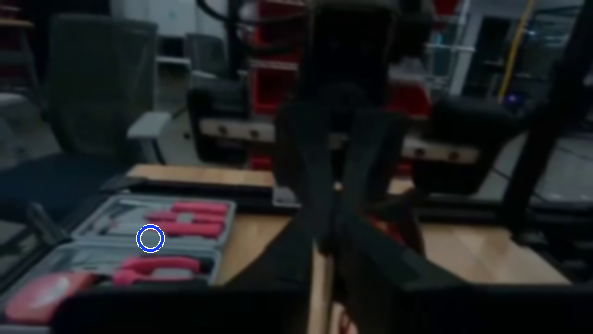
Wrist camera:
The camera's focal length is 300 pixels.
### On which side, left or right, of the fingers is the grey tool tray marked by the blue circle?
I'm going with left.

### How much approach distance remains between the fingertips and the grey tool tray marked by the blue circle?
Around 254 mm forward.

